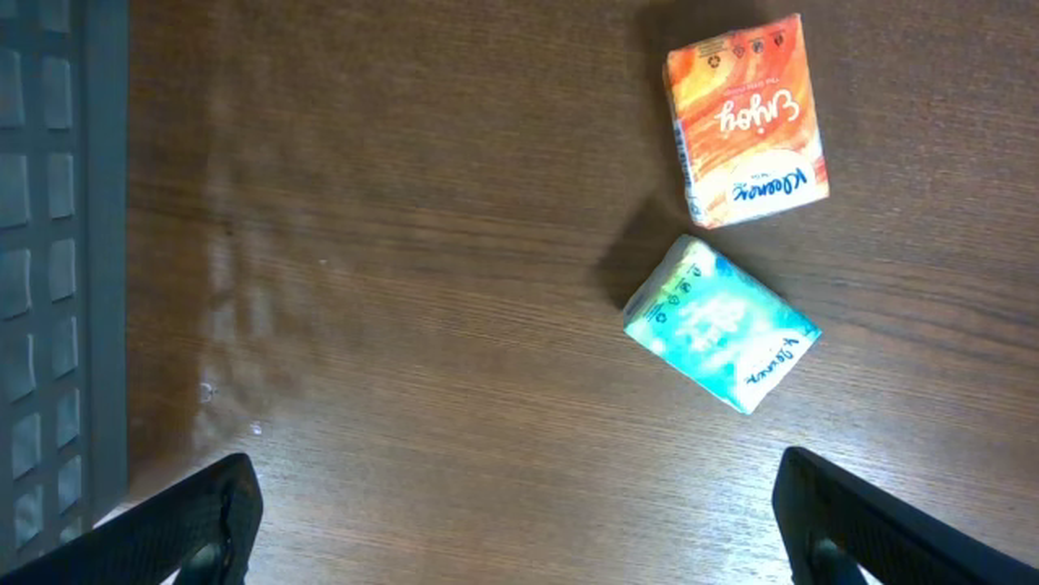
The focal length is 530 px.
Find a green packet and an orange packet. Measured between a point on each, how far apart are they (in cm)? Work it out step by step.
Green packet: pixel (705, 316), depth ~ 23.5 cm
Orange packet: pixel (737, 80), depth ~ 21.1 cm
Difference across the image ~ 9.6 cm
Depth difference = 23.5 - 21.1 = 2.4 cm
Total distance = sqrt(difference across the image**2 + depth difference**2) = sqrt(9.6**2 + 2.4**2) = 9.9 cm
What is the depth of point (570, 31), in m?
0.24
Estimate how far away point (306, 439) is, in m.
0.30
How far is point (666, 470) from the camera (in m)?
0.29
